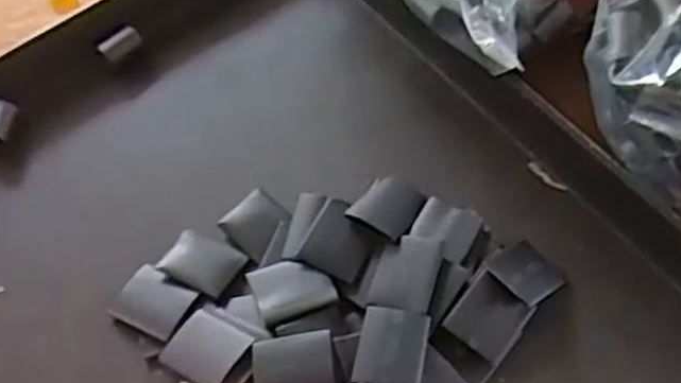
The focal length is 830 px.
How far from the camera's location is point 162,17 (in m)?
0.42

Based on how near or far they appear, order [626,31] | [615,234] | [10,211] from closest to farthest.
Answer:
[626,31]
[615,234]
[10,211]

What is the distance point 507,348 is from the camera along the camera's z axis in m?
0.32

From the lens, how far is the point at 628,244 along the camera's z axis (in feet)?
1.13

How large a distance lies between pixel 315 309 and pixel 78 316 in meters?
0.10

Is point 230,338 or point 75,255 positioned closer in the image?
point 230,338

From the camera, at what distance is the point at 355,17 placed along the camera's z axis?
42.5 cm

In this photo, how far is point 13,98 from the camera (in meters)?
0.40

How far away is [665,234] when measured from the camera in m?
0.33

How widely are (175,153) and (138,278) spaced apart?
6.6cm

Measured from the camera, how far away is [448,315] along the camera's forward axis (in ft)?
1.07

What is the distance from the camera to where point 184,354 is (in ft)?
1.09

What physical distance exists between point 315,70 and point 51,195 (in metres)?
0.13

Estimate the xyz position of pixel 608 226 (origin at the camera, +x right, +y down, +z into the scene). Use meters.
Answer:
(0.116, 0.015, 0.352)

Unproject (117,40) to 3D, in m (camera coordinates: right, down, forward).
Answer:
(-0.107, -0.072, 0.417)

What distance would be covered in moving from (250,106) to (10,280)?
12.9cm

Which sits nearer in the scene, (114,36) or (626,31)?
(626,31)

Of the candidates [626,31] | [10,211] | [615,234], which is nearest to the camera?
[626,31]

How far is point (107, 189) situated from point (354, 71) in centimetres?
12.6

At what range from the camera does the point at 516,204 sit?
1.201 feet

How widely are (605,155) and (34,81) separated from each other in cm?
26.4

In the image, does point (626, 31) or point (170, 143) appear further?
point (170, 143)

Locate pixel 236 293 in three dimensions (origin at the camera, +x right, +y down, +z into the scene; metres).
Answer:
(-0.043, 0.042, 0.351)
